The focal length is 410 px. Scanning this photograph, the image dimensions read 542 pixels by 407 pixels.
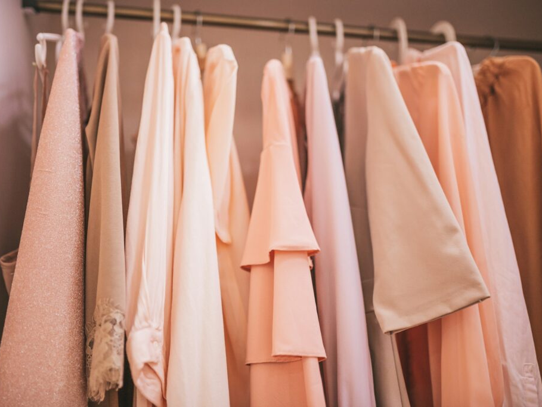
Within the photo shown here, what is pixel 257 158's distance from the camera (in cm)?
104

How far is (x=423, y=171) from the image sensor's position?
24.8 inches

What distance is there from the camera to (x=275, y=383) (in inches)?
23.8

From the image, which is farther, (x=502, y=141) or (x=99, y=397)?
(x=502, y=141)

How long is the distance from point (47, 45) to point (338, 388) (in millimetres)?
991

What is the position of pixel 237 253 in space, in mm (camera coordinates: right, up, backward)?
(-58, -86, -712)

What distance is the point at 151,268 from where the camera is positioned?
578 mm

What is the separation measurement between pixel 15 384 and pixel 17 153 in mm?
441

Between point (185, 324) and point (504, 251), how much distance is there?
50 cm

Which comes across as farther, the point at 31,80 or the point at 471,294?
the point at 31,80

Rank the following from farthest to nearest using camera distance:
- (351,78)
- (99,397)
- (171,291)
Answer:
(351,78) → (171,291) → (99,397)

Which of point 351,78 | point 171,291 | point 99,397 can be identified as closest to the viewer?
point 99,397

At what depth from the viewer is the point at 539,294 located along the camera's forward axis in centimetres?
72

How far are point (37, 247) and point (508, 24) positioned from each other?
1.34 m

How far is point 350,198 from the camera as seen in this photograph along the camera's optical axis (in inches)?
29.5

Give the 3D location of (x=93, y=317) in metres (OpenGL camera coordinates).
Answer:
(-0.24, -0.15, -0.55)

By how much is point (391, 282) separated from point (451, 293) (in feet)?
0.26

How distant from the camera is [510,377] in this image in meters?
0.61

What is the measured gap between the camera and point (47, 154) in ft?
1.93

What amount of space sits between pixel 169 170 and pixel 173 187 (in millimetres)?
33

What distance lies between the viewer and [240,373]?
2.21 feet

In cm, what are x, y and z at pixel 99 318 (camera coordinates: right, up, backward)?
(-22, -15, -53)

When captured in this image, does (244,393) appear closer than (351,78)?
Yes
